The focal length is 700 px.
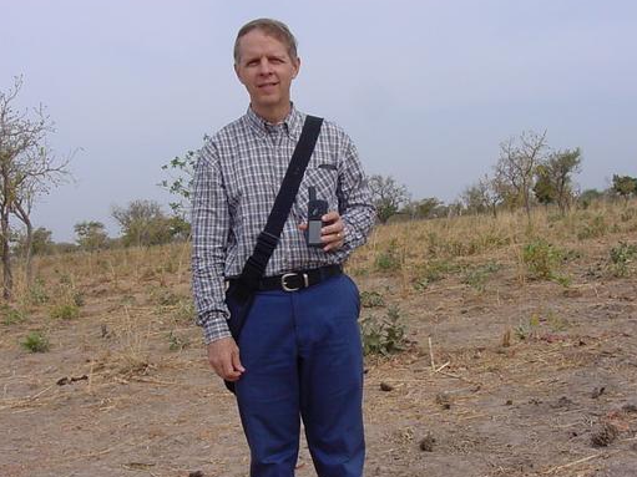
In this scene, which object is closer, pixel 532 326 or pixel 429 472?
pixel 429 472

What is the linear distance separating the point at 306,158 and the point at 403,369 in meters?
2.99

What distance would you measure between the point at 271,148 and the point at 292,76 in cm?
23

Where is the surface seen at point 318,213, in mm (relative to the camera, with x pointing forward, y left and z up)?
(1993, 0, 71)

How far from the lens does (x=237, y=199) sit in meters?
2.04

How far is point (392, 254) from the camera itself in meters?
10.3

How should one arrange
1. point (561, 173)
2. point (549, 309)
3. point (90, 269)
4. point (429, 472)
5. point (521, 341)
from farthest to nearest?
point (561, 173), point (90, 269), point (549, 309), point (521, 341), point (429, 472)

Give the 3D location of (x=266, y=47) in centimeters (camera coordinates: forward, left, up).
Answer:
(199, 15, 54)

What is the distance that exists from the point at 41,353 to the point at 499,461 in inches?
186

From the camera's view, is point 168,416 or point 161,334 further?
point 161,334

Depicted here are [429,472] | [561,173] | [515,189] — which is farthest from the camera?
[561,173]

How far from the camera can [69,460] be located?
3.65 m

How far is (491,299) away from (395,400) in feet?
9.53

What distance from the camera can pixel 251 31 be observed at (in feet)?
6.57

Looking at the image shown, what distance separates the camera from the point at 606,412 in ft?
11.4

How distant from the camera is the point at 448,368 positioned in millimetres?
4660

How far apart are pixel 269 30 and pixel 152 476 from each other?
2.28 meters

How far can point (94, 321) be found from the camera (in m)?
7.91

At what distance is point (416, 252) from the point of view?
11.7 m

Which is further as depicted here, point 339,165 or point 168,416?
point 168,416

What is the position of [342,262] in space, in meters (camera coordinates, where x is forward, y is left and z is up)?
(2.11, -0.07, -0.07)

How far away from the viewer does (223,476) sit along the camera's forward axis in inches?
129

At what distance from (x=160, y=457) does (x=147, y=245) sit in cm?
1875
